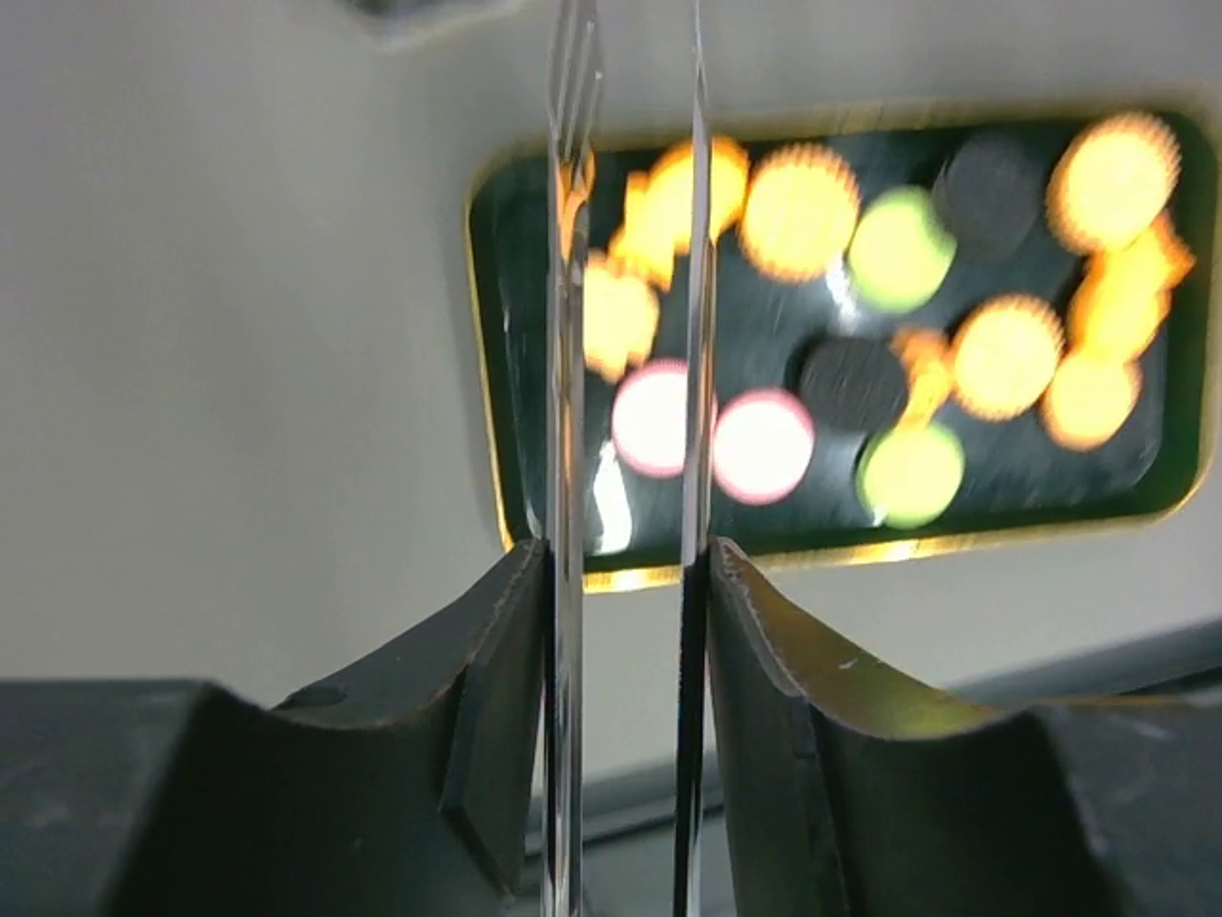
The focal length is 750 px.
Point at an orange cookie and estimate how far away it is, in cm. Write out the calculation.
Location: (804, 199)
Endpoints: (747, 202), (854, 224)
Apparent size = √((854 - 747)² + (224 - 202)²) = 109 px
Physical size ≈ 4.5 cm
Distance = focal length · physical size / apparent size = 750 · 4.5 / 109 = 31.0 cm
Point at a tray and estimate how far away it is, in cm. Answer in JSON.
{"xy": [1028, 488], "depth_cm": 34.5}
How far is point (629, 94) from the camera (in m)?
0.303
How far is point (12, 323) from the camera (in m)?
0.305
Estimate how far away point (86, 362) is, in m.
0.310
